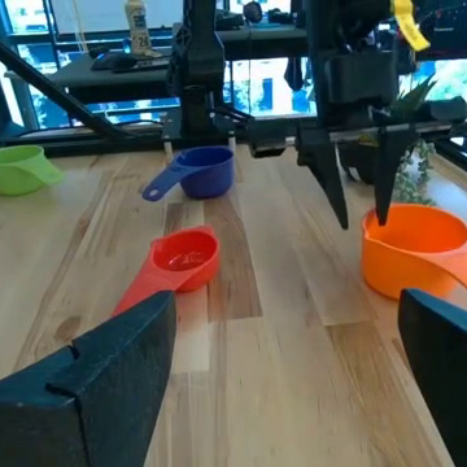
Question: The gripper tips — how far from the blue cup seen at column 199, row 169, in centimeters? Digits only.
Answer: 40.6

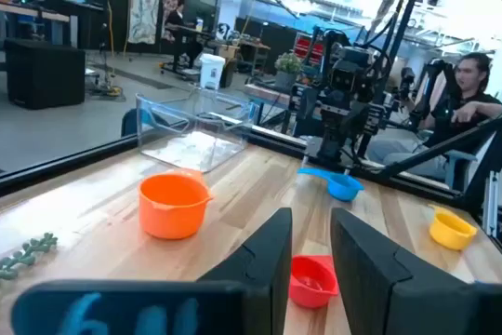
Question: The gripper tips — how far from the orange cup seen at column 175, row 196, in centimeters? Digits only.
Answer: 34.4

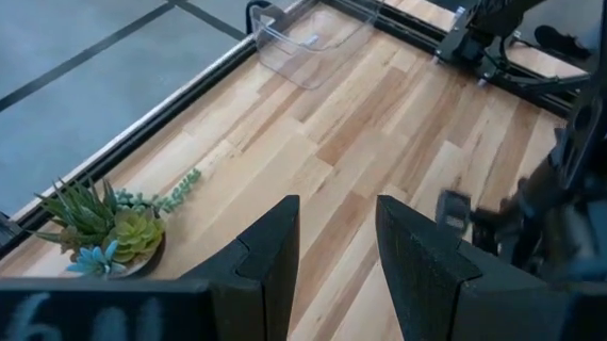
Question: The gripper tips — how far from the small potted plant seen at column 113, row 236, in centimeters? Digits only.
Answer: 38.3

